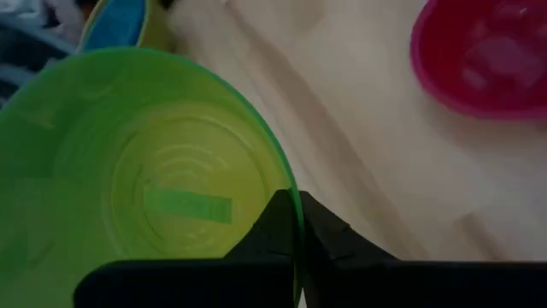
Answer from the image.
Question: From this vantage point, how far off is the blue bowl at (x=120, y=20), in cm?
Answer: 42.7 cm.

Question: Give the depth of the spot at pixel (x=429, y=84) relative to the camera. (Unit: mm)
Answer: Maybe 194 mm.

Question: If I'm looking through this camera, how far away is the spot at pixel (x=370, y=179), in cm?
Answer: Its depth is about 25.4 cm.

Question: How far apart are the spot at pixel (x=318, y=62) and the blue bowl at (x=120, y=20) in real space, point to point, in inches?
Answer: approx 13.0 in

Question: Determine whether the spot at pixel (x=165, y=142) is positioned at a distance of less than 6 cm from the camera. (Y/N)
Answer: N

